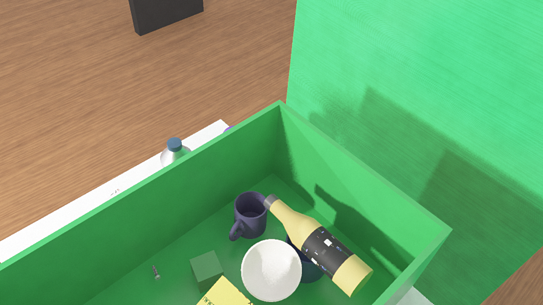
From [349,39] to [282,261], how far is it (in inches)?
21.35

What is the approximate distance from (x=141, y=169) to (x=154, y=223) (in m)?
0.246

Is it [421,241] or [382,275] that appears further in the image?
[382,275]

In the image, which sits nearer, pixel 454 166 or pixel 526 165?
pixel 526 165

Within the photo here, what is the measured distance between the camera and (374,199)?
77.2 centimetres

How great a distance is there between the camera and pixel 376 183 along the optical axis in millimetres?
744

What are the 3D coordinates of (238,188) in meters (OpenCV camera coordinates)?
(-0.073, 0.079, 0.937)

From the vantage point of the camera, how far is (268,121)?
858 millimetres

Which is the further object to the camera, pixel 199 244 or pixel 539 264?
pixel 539 264

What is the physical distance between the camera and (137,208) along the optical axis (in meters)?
0.725

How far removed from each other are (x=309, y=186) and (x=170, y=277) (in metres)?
0.338

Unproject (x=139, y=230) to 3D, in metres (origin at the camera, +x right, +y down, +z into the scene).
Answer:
(-0.239, 0.141, 0.767)

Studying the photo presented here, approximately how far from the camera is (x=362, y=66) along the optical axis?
3.336ft

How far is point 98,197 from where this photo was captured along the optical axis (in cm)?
94.1

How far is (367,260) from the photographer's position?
0.872 meters

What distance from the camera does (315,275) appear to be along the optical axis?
2.657ft

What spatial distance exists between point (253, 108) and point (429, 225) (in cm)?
175.5
